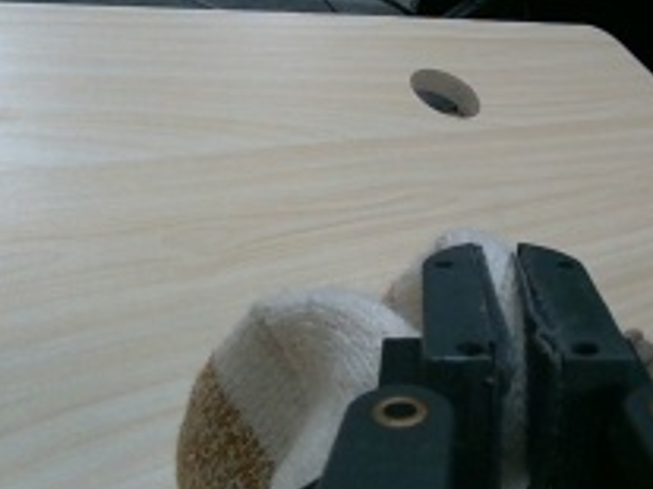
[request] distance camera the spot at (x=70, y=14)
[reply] 378 mm, roughly.
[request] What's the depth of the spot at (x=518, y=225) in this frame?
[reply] It's roughly 373 mm from the lens.
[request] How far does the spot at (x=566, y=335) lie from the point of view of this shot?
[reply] 80 mm from the camera.
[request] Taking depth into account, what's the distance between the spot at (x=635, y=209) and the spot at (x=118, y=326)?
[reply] About 320 mm, straight-line.
